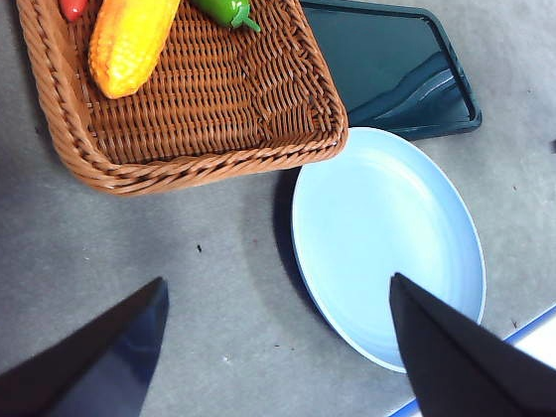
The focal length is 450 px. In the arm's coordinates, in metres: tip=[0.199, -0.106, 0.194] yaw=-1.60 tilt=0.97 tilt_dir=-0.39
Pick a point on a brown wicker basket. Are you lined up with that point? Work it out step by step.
Brown wicker basket: pixel (214, 109)
Spot straight below the gripper: (140, 370)
Error right in the image ≈ 0.023 m
Error up in the image ≈ 0.184 m
Image right, in the arm's axes = (cos(yaw), sin(yaw)) = (cos(-1.60), sin(-1.60)) = (-0.029, -1.000)
Image up, in the arm's axes = (-sin(yaw), cos(yaw)) = (1.000, -0.029)
Move = error right · image right + error up · image up = 0.023 · (-0.029, -1.000) + 0.184 · (1.000, -0.029) = (0.183, -0.028) m
Goal = tip + move = (0.199, -0.106) + (0.183, -0.028) = (0.382, -0.134) m
Distance to move = √(0.183² + (-0.028)²) = 0.185 m
Lined up (within 0.02 m)? 0.185 ≥ 0.02, so no
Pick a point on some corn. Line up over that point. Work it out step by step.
Corn: pixel (136, 15)
Spot straight below the gripper: (140, 370)
Error right in the image ≈ -0.049 m
Error up in the image ≈ 0.195 m
Image right, in the arm's axes = (cos(yaw), sin(yaw)) = (cos(-1.60), sin(-1.60)) = (-0.029, -1.000)
Image up, in the arm's axes = (-sin(yaw), cos(yaw)) = (1.000, -0.029)
Move = error right · image right + error up · image up = -0.049 · (-0.029, -1.000) + 0.195 · (1.000, -0.029) = (0.196, 0.043) m
Goal = tip + move = (0.199, -0.106) + (0.196, 0.043) = (0.395, -0.063) m
Distance to move = √(0.196² + 0.043²) = 0.201 m
Lined up before the move (within 0.02 m)? 0.201 ≥ 0.02, so no
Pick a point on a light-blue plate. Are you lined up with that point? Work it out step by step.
Light-blue plate: pixel (387, 239)
Spot straight below the gripper: (140, 370)
Error right in the image ≈ 0.196 m
Error up in the image ≈ 0.117 m
Image right, in the arm's axes = (cos(yaw), sin(yaw)) = (cos(-1.60), sin(-1.60)) = (-0.029, -1.000)
Image up, in the arm's axes = (-sin(yaw), cos(yaw)) = (1.000, -0.029)
Move = error right · image right + error up · image up = 0.196 · (-0.029, -1.000) + 0.117 · (1.000, -0.029) = (0.111, -0.199) m
Goal = tip + move = (0.199, -0.106) + (0.111, -0.199) = (0.310, -0.305) m
Distance to move = √(0.111² + (-0.199)²) = 0.228 m
Lined up (within 0.02 m)? 0.228 ≥ 0.02, so no
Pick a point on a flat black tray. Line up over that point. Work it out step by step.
Flat black tray: pixel (392, 60)
Spot straight below the gripper: (140, 370)
Error right in the image ≈ 0.220 m
Error up in the image ≈ 0.329 m
Image right, in the arm's axes = (cos(yaw), sin(yaw)) = (cos(-1.60), sin(-1.60)) = (-0.029, -1.000)
Image up, in the arm's axes = (-sin(yaw), cos(yaw)) = (1.000, -0.029)
Move = error right · image right + error up · image up = 0.220 · (-0.029, -1.000) + 0.329 · (1.000, -0.029) = (0.323, -0.230) m
Goal = tip + move = (0.199, -0.106) + (0.323, -0.230) = (0.522, -0.336) m
Distance to move = √(0.323² + (-0.230)²) = 0.397 m
Lined up before the move (within 0.02 m)? 0.397 ≥ 0.02, so no
